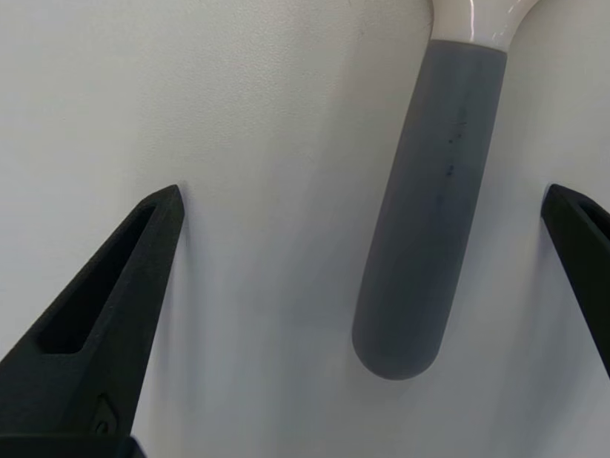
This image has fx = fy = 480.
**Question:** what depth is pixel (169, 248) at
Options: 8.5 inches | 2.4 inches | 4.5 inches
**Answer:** 4.5 inches

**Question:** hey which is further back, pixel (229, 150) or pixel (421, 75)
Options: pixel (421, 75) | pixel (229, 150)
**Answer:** pixel (229, 150)

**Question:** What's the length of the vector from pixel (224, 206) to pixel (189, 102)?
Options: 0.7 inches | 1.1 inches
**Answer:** 1.1 inches

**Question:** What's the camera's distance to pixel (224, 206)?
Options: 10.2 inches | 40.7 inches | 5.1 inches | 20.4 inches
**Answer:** 5.1 inches

